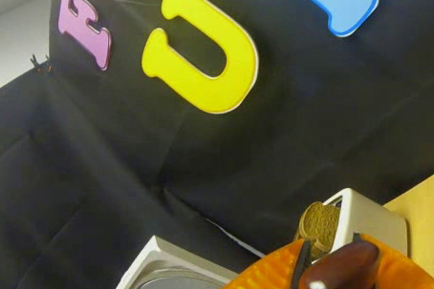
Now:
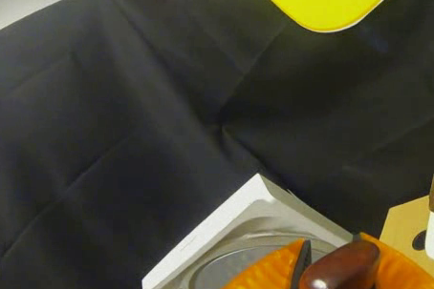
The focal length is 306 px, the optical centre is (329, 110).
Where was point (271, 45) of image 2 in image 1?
[183, 122]
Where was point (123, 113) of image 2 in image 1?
[81, 182]
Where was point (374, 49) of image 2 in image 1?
[258, 121]
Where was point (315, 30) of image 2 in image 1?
[210, 111]
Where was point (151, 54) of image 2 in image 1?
[95, 128]
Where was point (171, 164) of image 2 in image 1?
[126, 223]
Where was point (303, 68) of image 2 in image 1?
[209, 139]
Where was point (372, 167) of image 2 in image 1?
[285, 212]
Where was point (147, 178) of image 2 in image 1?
[109, 236]
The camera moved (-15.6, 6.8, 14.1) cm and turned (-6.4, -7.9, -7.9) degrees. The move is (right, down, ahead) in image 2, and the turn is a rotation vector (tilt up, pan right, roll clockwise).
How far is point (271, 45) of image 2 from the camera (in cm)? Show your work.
In image 1: (183, 122)
Lens distortion: too large to triangulate
Depth ~ 66.4 cm
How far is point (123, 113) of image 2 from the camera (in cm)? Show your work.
In image 1: (81, 182)
Lens distortion: too large to triangulate
Depth ~ 77.3 cm
